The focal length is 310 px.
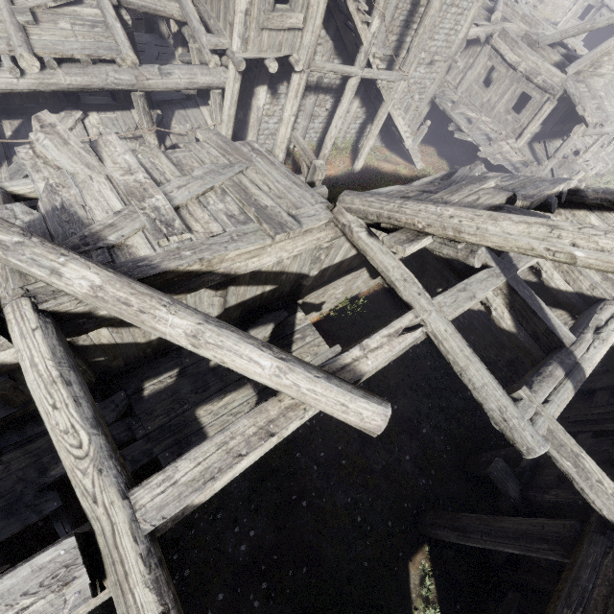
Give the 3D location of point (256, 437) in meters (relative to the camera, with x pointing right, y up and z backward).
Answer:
(-0.54, -1.40, -3.28)

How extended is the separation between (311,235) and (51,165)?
422 cm

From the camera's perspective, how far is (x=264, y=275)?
6.00 metres

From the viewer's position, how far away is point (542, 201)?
213 inches

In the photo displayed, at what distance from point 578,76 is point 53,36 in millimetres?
21455

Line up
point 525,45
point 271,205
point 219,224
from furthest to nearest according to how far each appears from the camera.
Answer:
point 525,45 > point 271,205 > point 219,224

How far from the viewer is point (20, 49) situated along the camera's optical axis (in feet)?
23.4

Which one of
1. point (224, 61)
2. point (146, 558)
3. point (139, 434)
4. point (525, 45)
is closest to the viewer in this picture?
point (146, 558)

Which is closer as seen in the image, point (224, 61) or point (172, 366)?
point (172, 366)

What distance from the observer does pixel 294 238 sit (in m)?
5.20

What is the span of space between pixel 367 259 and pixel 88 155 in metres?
4.84

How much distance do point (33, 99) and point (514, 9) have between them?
27.4 metres

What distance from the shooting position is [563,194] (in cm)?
593

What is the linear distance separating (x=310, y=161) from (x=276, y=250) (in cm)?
371

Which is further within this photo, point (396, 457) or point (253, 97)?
point (253, 97)

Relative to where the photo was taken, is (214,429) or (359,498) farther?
(359,498)

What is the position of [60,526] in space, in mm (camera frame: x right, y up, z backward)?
(-3814, -3397, -4758)

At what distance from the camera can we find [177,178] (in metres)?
4.95

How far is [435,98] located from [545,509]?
742 inches

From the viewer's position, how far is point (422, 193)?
6258 mm

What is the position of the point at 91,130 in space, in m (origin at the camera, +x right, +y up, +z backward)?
(-7.03, 5.75, -10.02)

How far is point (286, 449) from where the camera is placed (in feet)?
27.5

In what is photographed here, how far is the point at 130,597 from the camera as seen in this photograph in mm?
2406
